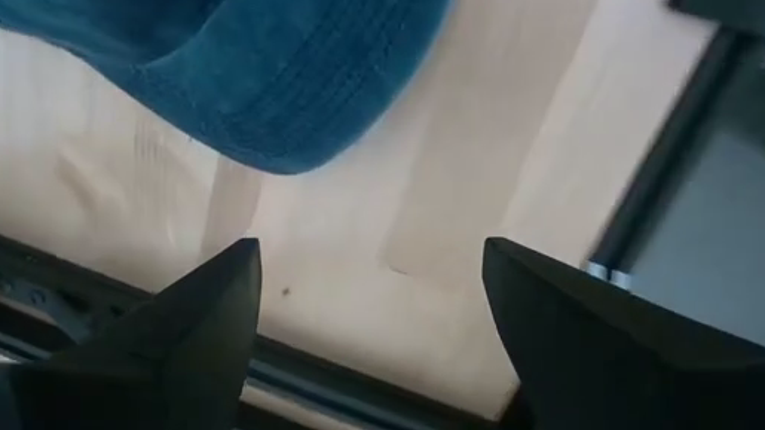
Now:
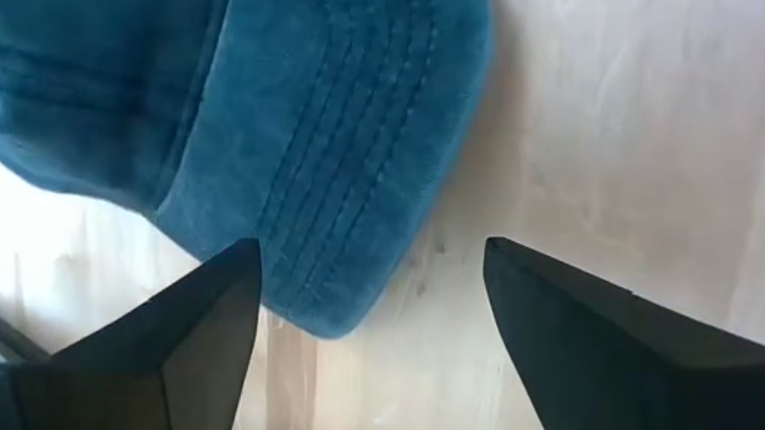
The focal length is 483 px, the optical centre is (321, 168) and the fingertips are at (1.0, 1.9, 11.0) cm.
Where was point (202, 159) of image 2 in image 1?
[225, 31]
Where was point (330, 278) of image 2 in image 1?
[320, 130]
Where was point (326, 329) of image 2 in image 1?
[291, 167]
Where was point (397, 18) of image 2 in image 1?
out of view
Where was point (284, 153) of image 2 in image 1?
[306, 39]
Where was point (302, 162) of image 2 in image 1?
[319, 48]
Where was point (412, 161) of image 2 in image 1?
[399, 60]
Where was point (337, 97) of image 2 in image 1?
[354, 5]
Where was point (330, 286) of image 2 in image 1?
[317, 136]
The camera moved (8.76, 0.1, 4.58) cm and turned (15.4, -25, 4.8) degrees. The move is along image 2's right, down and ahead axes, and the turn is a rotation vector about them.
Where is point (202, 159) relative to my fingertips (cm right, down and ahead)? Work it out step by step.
Match in image 1: (225, 31)
Lens distortion: small
Corrected for the turn = (225, 31) rotated by (-15.4, 25, -4.8) degrees = (434, 165)
Parallax in x = 434 - 202 = 232 px
Pixels from centre = 434 - 321 = 113 px
Depth = (focal length × move right - pixels from centre × move ahead) / parallax = (483 × 8.76 - 113 × 4.58) / 232 = (4231.08 - 517.54) / 232 = 3713.54 / 232 = 16.0 cm
Right of the camera = (x - centre x) × depth / focal length = (202 - 321) × 16.0 / 483 = -3.9 cm
Down from the camera = (y - centre y) × depth / focal length = (159 - 168) × 16.0 / 483 = -0.3 cm
Offset = (right, down, depth) - fingertips = (-3.9, -0.3, 16.0) - (1.0, 1.9, 11.0) = (-4.9, -2.2, 5.0) cm
Between the fingers? no
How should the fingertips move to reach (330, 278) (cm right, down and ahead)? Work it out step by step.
Match in image 1: (320, 130)
Lens distortion: small
Corrected for the turn = (320, 130) rotated by (-15.4, 25, -4.8) degrees = (550, 256)
Parallax in x = 550 - 330 = 220 px
Pixels from centre = 550 - 321 = 229 px
Depth = (focal length × move right - pixels from centre × move ahead) / parallax = (483 × 8.76 - 229 × 4.58) / 220 = (4231.08 - 1048.82) / 220 = 3182.26 / 220 = 14.5 cm
Right of the camera = (x - centre x) × depth / focal length = (330 - 321) × 14.5 / 483 = 0.3 cm
Down from the camera = (y - centre y) × depth / focal length = (278 - 168) × 14.5 / 483 = 3.3 cm
Offset = (right, down, depth) - fingertips = (0.3, 3.3, 14.5) - (1.0, 1.9, 11.0) = (-0.7, 1.4, 3.5) cm
Between the fingers? no
